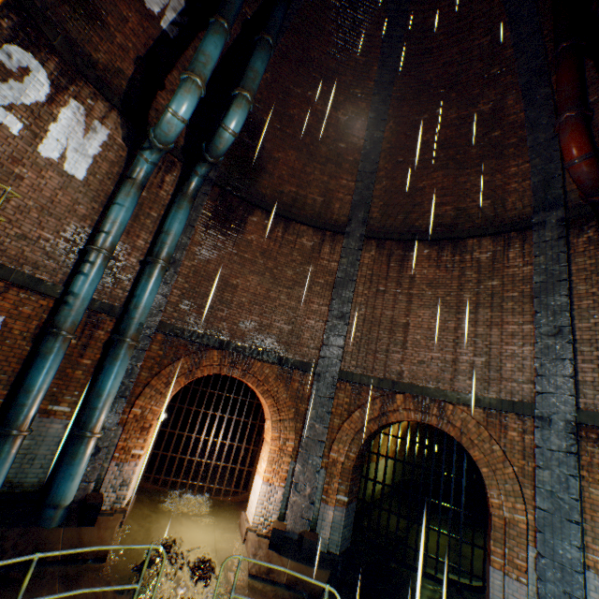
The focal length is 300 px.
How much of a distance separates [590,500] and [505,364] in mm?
2859

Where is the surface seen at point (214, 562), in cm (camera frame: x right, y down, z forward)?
(-200, 621, 708)

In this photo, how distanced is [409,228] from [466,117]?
401cm

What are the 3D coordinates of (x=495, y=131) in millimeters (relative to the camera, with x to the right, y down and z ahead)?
(6184, -5298, 9445)

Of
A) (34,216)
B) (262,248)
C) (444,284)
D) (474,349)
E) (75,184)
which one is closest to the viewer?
(34,216)

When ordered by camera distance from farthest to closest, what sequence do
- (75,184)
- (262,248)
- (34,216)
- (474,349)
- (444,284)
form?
(262,248), (444,284), (474,349), (75,184), (34,216)

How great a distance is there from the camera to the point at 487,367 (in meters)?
7.74

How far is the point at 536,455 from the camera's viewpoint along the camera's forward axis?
250 inches

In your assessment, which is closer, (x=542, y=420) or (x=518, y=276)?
(x=542, y=420)

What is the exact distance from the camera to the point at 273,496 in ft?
26.6

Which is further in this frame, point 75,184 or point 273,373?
point 273,373

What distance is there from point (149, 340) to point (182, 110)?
5610mm

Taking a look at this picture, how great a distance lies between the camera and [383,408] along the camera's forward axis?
332 inches

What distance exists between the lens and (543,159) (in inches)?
330

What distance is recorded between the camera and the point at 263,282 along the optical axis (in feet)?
32.5

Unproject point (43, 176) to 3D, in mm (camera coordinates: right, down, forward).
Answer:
(-5565, -2676, 6512)

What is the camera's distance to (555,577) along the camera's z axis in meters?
5.52

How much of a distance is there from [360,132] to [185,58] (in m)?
6.15

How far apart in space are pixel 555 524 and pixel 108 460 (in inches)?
382

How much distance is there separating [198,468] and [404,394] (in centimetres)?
1071

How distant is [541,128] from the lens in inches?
334

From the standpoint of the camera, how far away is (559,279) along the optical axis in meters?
7.21
